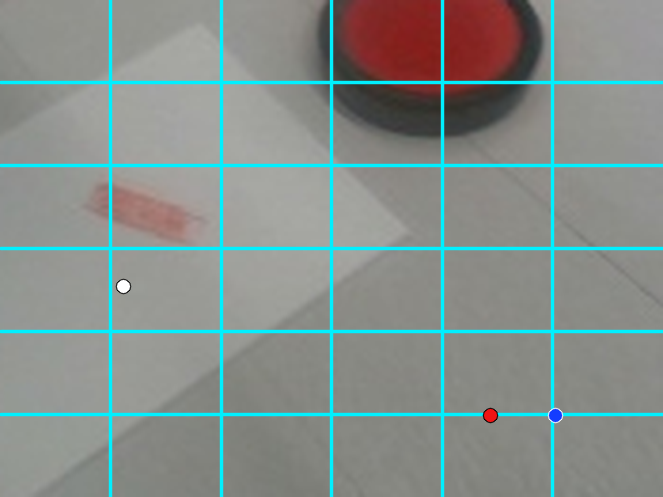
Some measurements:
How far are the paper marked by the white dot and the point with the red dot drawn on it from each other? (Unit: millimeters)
100
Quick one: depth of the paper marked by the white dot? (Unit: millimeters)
222
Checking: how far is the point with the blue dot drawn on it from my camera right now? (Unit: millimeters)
206
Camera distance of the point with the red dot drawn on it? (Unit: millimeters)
206
